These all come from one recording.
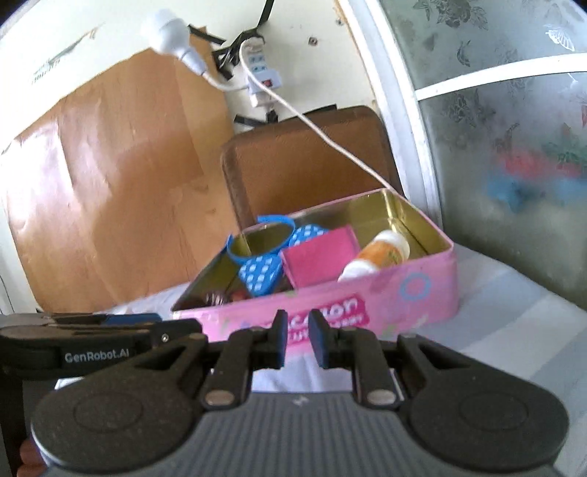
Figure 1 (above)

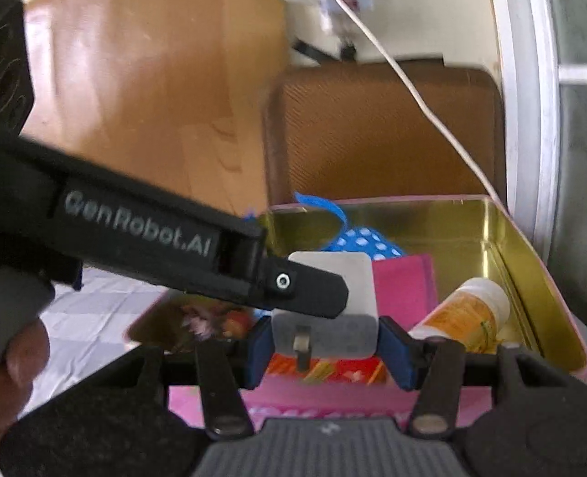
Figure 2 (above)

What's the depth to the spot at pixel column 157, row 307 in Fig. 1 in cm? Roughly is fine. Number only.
47
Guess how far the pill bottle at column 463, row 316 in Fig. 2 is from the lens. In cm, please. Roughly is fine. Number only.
20
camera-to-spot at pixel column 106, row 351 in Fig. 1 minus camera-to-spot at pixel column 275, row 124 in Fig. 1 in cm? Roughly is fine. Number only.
-40
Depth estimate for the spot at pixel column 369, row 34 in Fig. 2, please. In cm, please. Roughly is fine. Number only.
31
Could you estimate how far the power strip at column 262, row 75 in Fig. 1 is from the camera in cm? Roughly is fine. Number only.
42
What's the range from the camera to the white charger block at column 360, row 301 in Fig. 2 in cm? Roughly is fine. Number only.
13
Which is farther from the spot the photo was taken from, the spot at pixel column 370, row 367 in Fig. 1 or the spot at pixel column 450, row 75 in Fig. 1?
spot at pixel column 450, row 75 in Fig. 1
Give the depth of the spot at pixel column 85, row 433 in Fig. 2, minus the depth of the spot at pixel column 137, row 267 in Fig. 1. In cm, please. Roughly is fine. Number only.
-50
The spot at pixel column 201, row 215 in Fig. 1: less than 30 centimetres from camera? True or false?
False.
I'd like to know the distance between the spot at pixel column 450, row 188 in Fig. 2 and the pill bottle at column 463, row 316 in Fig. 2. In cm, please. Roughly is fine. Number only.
30
